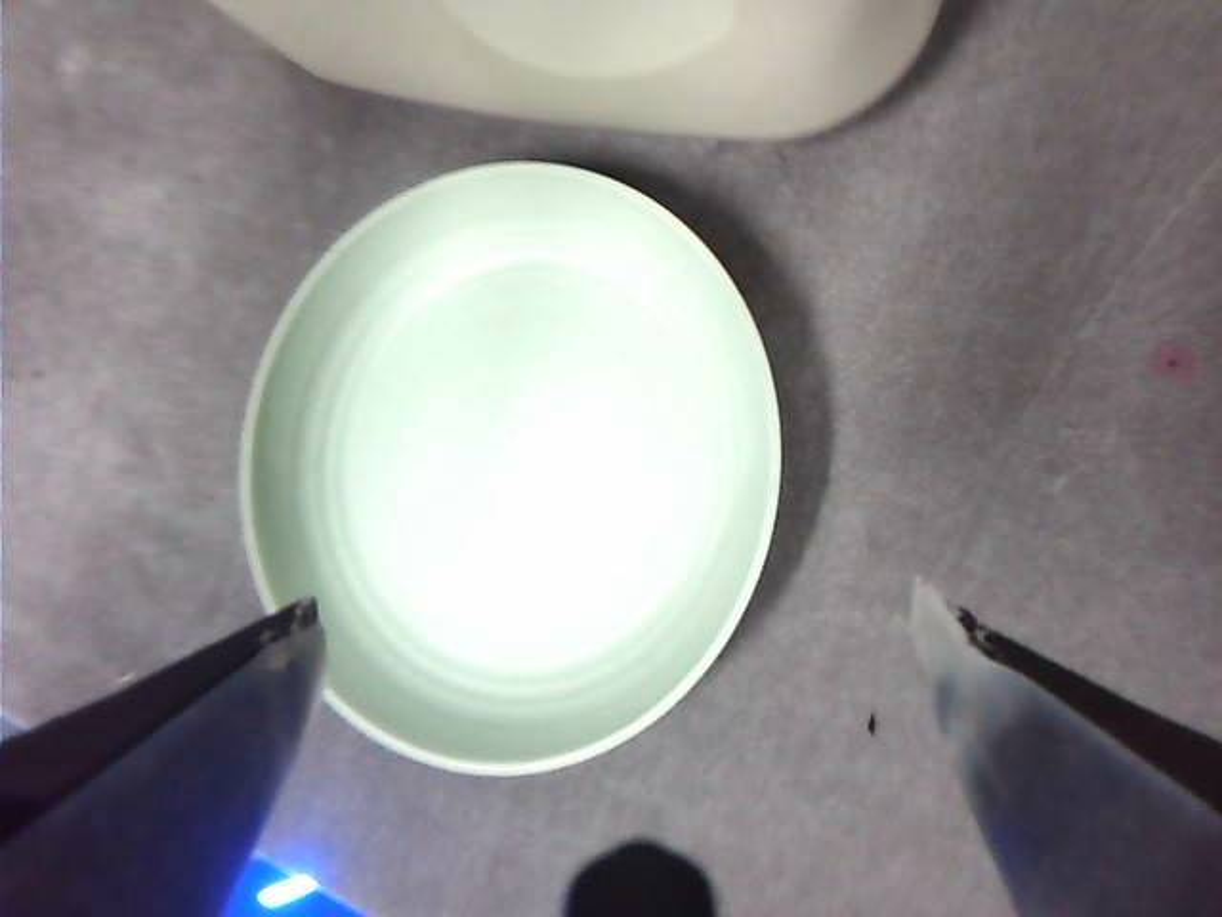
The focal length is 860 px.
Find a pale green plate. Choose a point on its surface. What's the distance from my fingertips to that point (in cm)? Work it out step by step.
Where the fingertips would meet: at (625, 621), depth ≈ 13.4 cm
Pale green plate: at (510, 440), depth ≈ 30.4 cm
Forward = object depth - fingertip depth = 30.4 - 13.4 = 17.0 cm
Right of the fingertips ≈ -4.1 cm
Down from the fingertips ≈ -3.1 cm
Straight-line distance = √(forward² + right² + down²) = √(17.0² + (-4.1)² + (-3.1)²) = 17.8 cm
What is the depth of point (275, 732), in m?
0.113
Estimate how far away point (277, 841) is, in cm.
33.1
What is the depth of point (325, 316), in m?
0.314
